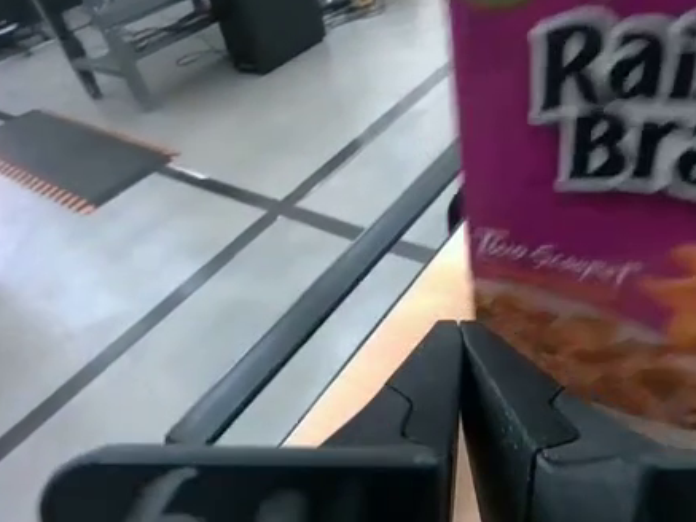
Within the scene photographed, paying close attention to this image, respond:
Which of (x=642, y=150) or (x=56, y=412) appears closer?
(x=642, y=150)

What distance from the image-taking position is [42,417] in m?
1.464

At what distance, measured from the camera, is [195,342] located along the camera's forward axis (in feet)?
5.031

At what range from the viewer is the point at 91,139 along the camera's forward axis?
274.5cm

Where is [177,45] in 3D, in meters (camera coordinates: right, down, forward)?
(-1.135, -1.459, 3.629)

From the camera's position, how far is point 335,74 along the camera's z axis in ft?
9.065

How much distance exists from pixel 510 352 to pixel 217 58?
356.2 centimetres

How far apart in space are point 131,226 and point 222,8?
1.472 m

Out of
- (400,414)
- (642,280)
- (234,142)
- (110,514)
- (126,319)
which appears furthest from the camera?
(234,142)

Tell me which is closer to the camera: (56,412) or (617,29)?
(617,29)

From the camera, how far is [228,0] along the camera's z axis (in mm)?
2791

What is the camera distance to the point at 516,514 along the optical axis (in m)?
0.064

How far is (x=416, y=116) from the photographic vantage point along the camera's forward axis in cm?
222.5

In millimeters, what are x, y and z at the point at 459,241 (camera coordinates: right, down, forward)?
(41, -7, 184)

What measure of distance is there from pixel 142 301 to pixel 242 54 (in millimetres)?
1820

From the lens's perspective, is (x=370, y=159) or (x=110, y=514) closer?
(x=110, y=514)

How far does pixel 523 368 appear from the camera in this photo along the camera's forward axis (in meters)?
0.078

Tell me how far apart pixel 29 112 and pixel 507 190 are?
12.269ft

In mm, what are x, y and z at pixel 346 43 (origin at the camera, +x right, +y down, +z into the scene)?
(-3, -1282, 3048)

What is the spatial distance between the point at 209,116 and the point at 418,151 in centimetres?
120.2

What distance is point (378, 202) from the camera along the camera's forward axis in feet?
6.006

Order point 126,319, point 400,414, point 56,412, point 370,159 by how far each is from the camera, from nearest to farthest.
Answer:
point 400,414 → point 56,412 → point 126,319 → point 370,159
